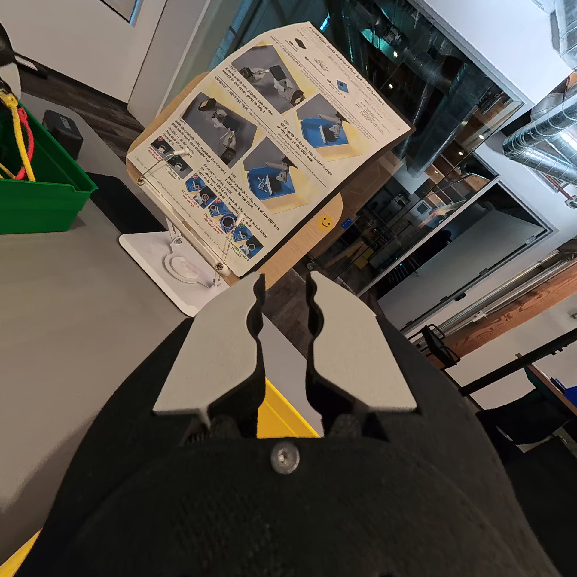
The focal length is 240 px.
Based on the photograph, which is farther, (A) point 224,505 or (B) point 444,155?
(B) point 444,155

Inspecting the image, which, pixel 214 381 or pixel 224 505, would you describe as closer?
pixel 224 505

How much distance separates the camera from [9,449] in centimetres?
22.1

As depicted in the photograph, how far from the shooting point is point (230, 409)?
0.222 feet

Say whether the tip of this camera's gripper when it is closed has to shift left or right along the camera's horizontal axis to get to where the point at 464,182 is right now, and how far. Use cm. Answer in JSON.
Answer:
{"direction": "right", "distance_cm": 232.4}

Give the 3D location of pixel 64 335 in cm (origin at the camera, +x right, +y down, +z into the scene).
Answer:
(-28.5, 5.9, 30.8)

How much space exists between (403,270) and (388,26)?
353.6cm

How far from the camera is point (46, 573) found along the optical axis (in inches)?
1.55

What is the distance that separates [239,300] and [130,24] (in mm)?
3755

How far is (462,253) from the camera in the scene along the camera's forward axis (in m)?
3.88

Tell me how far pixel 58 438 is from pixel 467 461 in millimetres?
354

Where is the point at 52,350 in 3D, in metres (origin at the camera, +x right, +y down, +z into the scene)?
(-0.282, 0.074, 0.289)

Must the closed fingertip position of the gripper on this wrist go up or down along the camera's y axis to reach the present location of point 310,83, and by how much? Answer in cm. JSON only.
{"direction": "up", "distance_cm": 33.6}

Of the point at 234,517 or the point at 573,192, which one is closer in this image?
the point at 234,517

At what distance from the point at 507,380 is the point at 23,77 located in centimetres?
710.2

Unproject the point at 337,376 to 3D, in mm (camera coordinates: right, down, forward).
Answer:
(14, 26, 71)

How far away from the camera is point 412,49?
316.5cm

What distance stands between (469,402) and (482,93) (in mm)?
4717

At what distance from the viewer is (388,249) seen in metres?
3.85

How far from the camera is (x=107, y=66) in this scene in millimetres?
2468

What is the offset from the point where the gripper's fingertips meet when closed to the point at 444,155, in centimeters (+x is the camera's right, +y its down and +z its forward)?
(293.3, -250.0, 441.8)

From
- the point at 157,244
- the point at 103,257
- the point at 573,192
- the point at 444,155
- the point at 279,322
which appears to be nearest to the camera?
the point at 103,257

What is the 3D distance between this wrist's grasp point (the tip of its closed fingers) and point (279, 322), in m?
1.89

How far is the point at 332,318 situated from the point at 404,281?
16.366ft

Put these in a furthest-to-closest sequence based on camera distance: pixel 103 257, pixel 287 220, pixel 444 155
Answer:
1. pixel 444 155
2. pixel 103 257
3. pixel 287 220

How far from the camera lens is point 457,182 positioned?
10.534ft

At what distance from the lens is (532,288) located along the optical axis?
2240 mm
